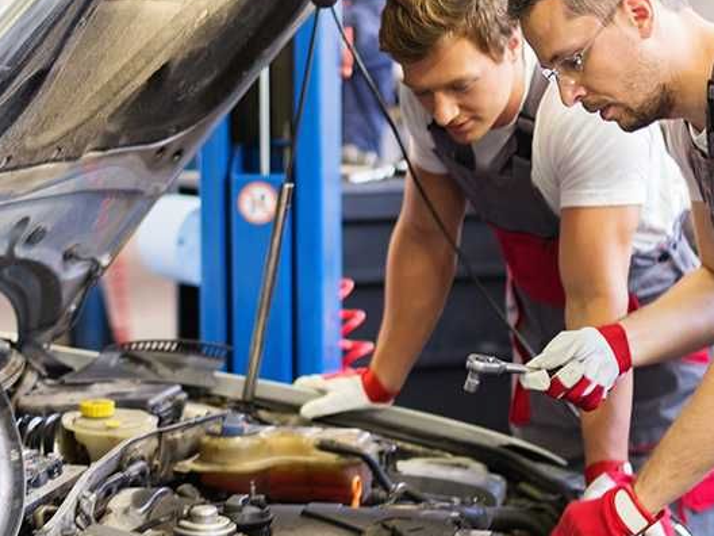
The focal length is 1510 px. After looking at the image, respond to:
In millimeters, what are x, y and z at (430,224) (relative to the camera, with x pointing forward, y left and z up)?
(2829, -138, 82)

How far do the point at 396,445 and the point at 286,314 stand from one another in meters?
1.68

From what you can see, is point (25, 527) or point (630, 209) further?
point (630, 209)

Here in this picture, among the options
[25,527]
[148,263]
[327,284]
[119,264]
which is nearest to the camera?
[25,527]

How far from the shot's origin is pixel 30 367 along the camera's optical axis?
8.13 feet

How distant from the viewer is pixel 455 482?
224 cm

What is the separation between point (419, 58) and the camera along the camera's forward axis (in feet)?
7.20

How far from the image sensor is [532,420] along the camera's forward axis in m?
2.81

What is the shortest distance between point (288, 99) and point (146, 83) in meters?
1.93

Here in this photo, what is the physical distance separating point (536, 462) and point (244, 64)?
2.46 feet

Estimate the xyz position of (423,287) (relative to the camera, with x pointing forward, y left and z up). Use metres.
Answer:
(2.87, -0.13, -0.04)

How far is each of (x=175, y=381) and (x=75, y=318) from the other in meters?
0.20

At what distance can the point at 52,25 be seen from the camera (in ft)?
5.17

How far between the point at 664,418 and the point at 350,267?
2.57m

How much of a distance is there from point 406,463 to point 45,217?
67 centimetres

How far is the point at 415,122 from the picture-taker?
103 inches

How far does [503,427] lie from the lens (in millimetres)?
5290

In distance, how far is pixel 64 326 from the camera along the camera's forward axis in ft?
8.41

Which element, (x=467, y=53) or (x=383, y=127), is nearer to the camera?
(x=467, y=53)

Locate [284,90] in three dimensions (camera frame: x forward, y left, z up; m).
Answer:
(3.91, 0.19, 0.46)

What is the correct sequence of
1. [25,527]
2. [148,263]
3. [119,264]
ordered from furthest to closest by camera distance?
[119,264] → [148,263] → [25,527]

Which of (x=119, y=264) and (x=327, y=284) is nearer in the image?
(x=327, y=284)

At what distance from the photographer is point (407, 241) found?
9.41 ft
